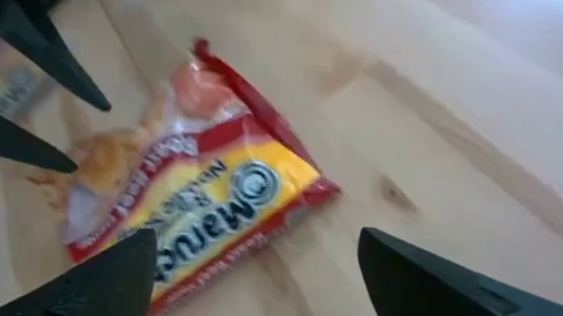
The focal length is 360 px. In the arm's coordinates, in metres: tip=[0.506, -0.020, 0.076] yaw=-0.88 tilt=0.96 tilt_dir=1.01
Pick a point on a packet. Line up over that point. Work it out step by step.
Packet: pixel (205, 176)
Going straight down, the gripper lands at: (316, 297)
Gap right in the picture ≈ -0.039 m
Gap up in the picture ≈ 0.053 m
Picture right, in the arm's axes = (cos(yaw), sin(yaw)) = (cos(-0.88), sin(-0.88)) = (0.637, -0.771)
Picture up, in the arm's axes = (-sin(yaw), cos(yaw)) = (0.771, 0.637)
Move = gap right × picture right + gap up × picture up = -0.039 × (0.637, -0.771) + 0.053 × (0.771, 0.637) = (0.016, 0.064) m
Goal = tip + move = (0.506, -0.020) + (0.016, 0.064) = (0.522, 0.044) m
Distance to move = √(0.016² + 0.064²) = 0.066 m
Already lined up (within 0.02 m)? 0.066 ≥ 0.02, so no
